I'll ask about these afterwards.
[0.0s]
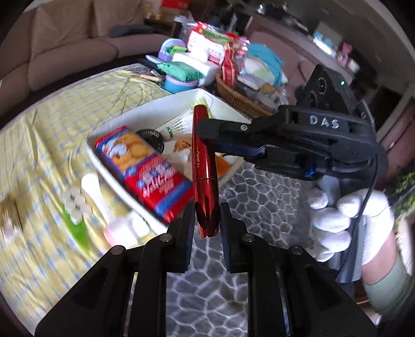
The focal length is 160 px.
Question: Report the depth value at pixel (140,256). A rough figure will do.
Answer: Depth: 7 centimeters.

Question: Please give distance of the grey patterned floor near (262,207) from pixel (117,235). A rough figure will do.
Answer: Just about 28 centimeters.

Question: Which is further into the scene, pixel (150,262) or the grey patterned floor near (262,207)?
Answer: It's the grey patterned floor near (262,207).

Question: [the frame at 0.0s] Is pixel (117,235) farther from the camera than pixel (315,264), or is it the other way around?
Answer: The farther one is pixel (117,235).

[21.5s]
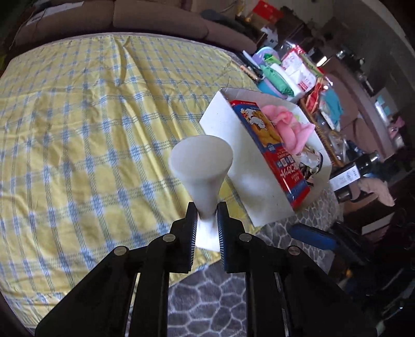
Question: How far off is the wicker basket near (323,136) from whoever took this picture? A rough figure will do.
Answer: Roughly 43 centimeters.

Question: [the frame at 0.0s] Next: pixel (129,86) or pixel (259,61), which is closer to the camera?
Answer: Pixel (129,86) is nearer.

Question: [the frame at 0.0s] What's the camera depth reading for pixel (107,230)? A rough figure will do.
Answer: The depth is 16 centimeters.

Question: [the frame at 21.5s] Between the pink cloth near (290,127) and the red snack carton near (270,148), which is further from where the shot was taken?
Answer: The pink cloth, by depth.

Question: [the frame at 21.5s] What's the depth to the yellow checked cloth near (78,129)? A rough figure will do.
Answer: 15 centimeters, roughly.

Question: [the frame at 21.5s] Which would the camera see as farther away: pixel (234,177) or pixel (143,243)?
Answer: Pixel (234,177), by depth.

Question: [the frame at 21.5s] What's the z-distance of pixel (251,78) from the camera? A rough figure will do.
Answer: Pixel (251,78) sits about 49 centimeters away.

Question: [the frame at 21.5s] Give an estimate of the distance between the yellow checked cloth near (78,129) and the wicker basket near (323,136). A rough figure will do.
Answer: Roughly 62 centimeters in a straight line.

